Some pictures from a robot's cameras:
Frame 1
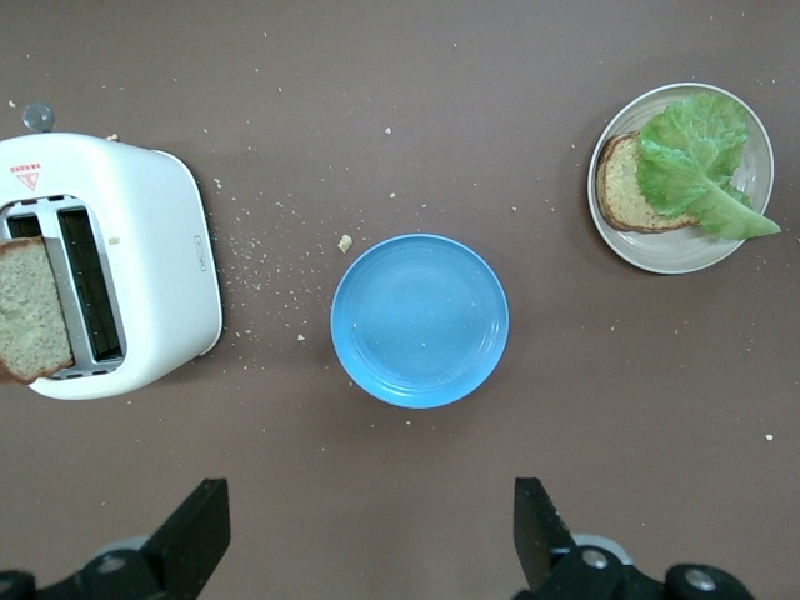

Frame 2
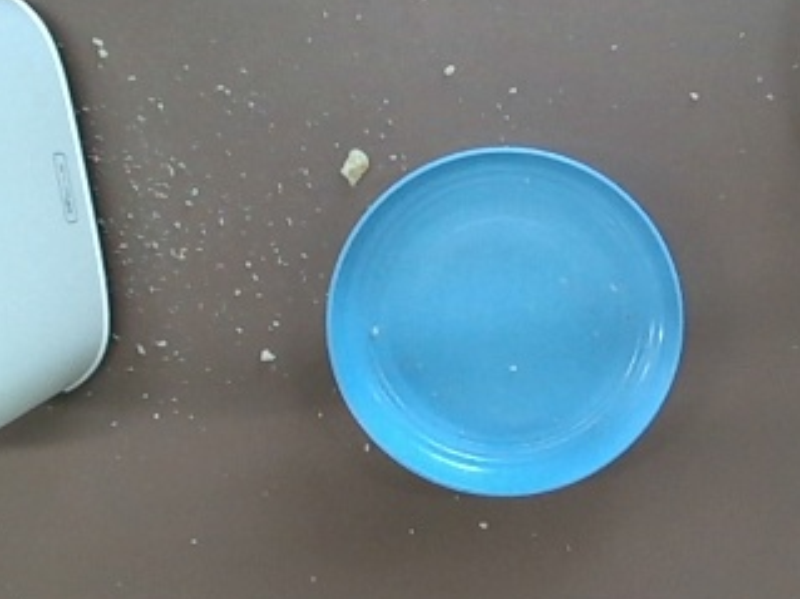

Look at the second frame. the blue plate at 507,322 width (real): 19.8 cm
